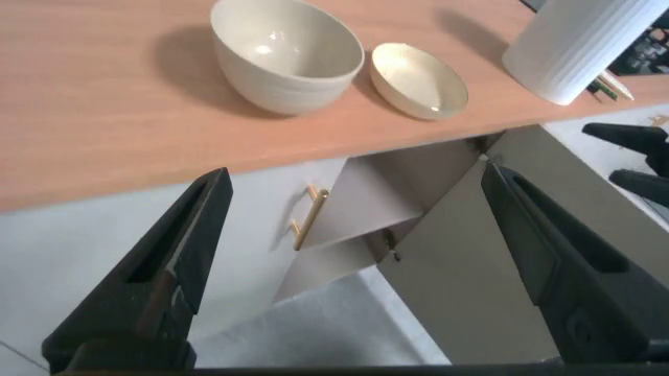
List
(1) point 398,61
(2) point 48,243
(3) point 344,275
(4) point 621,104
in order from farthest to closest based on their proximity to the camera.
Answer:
(3) point 344,275
(4) point 621,104
(1) point 398,61
(2) point 48,243

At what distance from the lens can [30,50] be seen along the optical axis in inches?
11.34

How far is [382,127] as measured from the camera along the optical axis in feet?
1.269

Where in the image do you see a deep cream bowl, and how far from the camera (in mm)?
[287,52], 376 mm

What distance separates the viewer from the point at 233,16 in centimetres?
32.5

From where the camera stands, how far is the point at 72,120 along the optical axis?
0.268m

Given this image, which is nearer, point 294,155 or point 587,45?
point 294,155

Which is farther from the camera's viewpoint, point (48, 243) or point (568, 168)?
point (568, 168)

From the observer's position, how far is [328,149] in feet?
1.123

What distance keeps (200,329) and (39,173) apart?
0.581 m

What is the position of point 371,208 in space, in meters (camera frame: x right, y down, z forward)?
(0.085, 0.036, 0.792)

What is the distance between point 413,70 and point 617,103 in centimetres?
52.1

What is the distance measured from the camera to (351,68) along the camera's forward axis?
1.104ft

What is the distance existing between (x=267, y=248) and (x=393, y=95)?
0.288m

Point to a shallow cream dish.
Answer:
[419,77]

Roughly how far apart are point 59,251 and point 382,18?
53.6cm

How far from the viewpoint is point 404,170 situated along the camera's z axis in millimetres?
880

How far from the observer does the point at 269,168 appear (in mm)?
318

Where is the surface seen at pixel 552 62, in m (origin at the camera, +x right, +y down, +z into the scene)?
(0.345, -0.208, 0.535)

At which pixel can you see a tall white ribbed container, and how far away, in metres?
(570, 47), 0.511 metres
